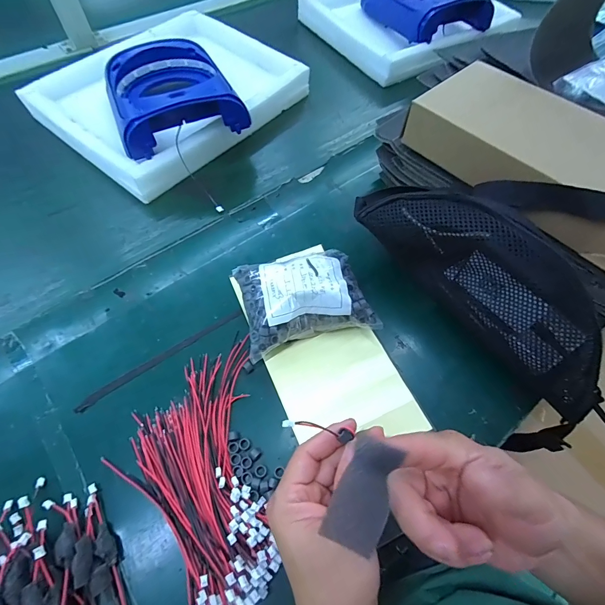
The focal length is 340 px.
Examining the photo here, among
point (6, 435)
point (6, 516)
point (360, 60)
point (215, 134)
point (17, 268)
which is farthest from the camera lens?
point (360, 60)

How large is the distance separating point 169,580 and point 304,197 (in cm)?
43.3

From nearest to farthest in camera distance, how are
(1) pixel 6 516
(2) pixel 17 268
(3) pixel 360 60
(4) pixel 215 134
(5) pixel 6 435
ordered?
(1) pixel 6 516, (5) pixel 6 435, (2) pixel 17 268, (4) pixel 215 134, (3) pixel 360 60

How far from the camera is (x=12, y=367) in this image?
350mm

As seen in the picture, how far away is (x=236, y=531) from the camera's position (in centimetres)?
27.0

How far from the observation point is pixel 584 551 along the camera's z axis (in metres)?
0.222

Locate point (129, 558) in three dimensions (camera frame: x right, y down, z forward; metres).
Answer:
(-0.138, 0.204, 0.273)

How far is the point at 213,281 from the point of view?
0.404m

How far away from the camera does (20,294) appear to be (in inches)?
15.67

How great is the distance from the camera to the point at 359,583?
198 millimetres

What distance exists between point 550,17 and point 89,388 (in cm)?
62.6

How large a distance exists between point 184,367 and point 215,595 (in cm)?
18.8

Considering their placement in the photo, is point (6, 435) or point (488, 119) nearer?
point (6, 435)

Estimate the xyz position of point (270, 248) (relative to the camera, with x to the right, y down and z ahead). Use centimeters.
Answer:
(-4.0, -6.8, 42.9)

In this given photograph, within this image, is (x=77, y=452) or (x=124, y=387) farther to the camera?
(x=124, y=387)

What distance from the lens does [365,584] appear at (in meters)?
0.199

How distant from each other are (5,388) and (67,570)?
0.609 feet

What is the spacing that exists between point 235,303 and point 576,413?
347 millimetres

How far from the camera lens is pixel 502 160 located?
1.134ft

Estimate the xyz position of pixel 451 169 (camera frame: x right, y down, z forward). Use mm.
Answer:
(173, -154, 397)

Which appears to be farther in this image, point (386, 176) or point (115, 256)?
point (386, 176)

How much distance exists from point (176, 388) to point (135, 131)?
1.066ft

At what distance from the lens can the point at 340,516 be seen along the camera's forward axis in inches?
7.03
